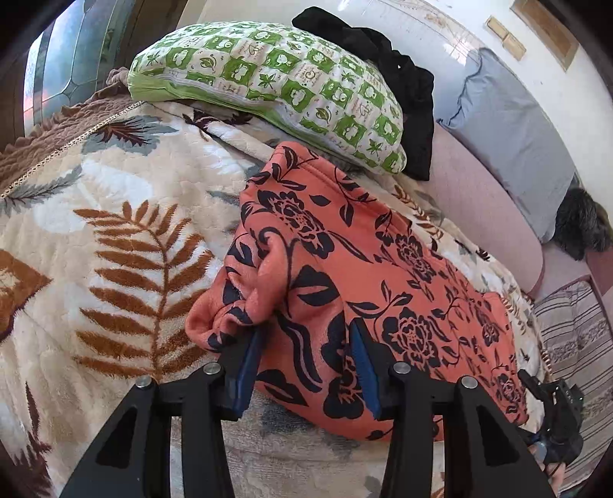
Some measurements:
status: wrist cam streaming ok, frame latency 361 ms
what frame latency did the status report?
361 ms
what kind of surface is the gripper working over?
It's working over a bed-like surface covered with a cream blanket with a leaf print.
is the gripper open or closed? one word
Open
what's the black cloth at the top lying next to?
It's lying next to the green and white patterned pillow.
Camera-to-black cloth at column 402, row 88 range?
38.1 centimeters, roughly.
